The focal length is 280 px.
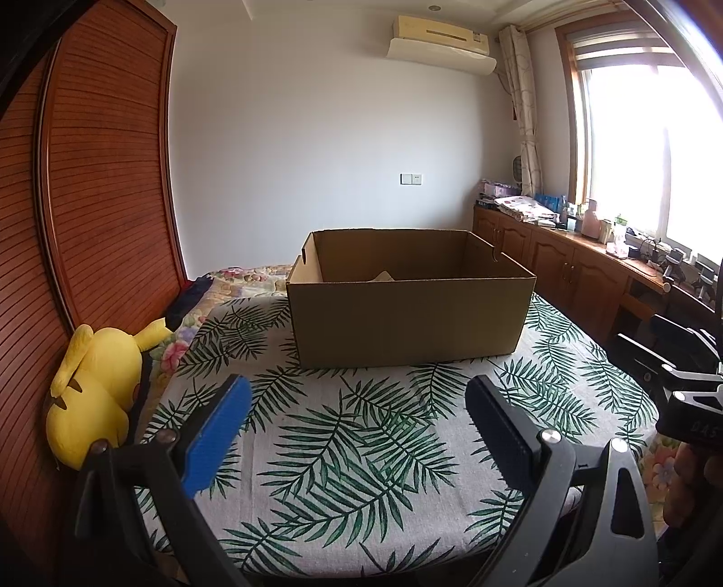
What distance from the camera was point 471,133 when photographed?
1859 mm

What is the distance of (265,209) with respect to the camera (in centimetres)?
194.5

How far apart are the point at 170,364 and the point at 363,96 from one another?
204.9 cm

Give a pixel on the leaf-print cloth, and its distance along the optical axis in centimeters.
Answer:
[344, 443], 24.6 centimeters

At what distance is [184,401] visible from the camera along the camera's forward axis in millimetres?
278

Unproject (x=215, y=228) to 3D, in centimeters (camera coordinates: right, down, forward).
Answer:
(-113.6, -56.5, 193.3)

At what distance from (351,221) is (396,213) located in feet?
1.19

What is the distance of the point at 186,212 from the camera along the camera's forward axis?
1824 mm

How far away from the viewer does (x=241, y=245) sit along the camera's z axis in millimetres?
2038

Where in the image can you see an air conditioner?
(441, 42)

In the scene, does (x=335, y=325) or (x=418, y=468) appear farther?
(x=335, y=325)

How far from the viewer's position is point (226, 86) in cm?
142.7

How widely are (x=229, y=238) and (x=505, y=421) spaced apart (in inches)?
88.92

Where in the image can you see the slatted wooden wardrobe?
(104,180)

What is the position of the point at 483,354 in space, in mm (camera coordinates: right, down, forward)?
(171, 75, 351)

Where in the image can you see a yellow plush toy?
(92, 394)

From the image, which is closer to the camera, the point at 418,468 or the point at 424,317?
the point at 418,468

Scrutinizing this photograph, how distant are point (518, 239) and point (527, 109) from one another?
106.6 centimetres

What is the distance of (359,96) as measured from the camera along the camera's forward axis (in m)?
1.65

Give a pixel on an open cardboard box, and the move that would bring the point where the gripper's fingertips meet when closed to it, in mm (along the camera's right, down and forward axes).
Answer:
(409, 323), offset (57, -8, 184)

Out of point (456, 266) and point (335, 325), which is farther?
point (456, 266)

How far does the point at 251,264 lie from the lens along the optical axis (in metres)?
2.12
